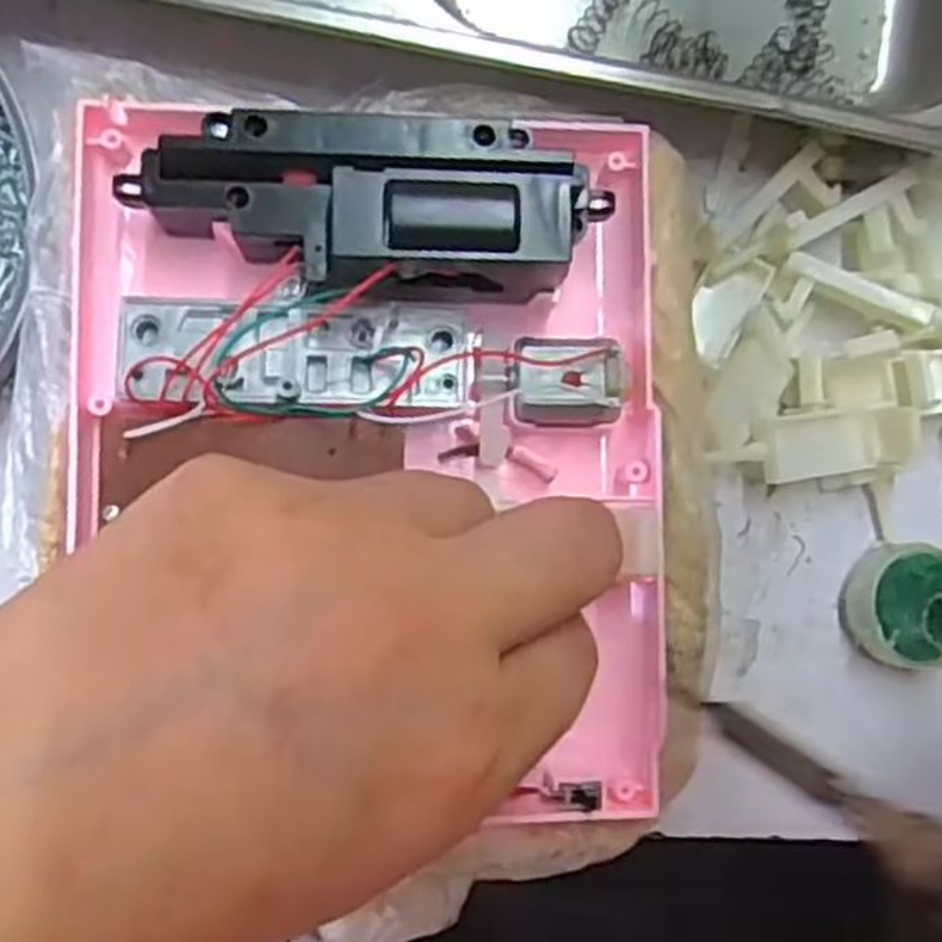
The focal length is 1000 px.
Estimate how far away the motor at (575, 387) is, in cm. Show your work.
Opposite edges: (508, 384), (627, 383)
True size ≈ 2.8 cm
Apparent size = √((627 - 508)² + (384 - 383)²) = 119 px
Depth = focal length · true size / apparent size = 1000 · 2.8 / 119 = 23.5 cm
